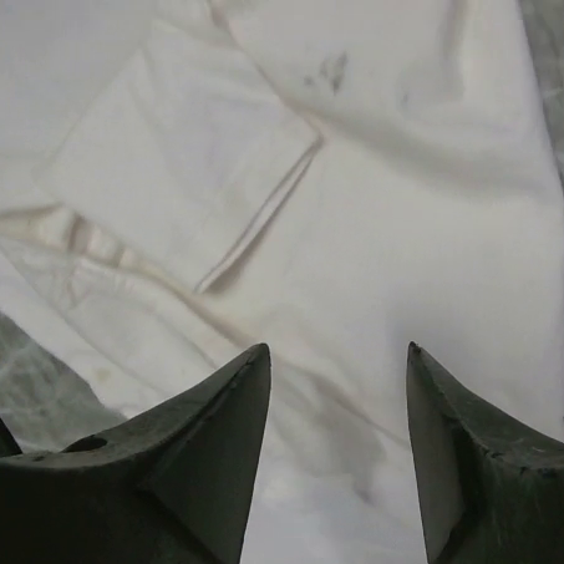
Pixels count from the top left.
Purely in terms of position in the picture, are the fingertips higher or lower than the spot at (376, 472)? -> higher
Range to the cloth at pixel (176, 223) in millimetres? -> 255
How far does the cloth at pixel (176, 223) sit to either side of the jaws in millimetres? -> left 88
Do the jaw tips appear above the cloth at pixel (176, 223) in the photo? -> no
